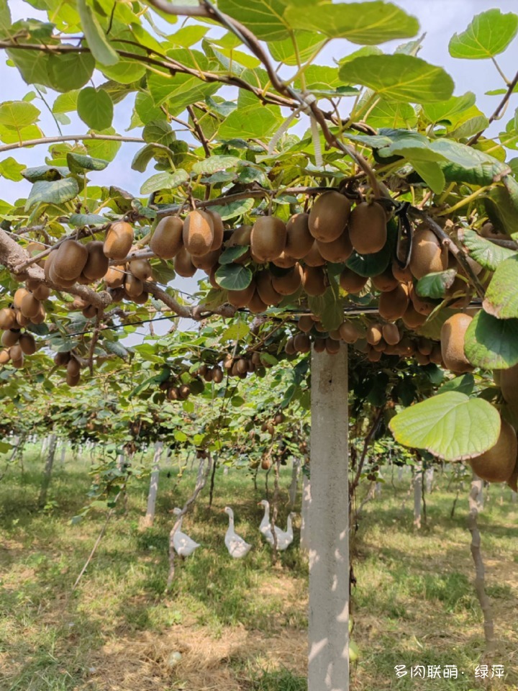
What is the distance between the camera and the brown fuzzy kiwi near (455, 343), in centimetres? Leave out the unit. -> 78.1
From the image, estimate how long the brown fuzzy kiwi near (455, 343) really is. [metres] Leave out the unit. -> 0.076
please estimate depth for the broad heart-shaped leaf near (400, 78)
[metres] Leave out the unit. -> 0.743
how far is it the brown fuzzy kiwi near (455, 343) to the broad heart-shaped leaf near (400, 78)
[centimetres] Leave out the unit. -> 34.1
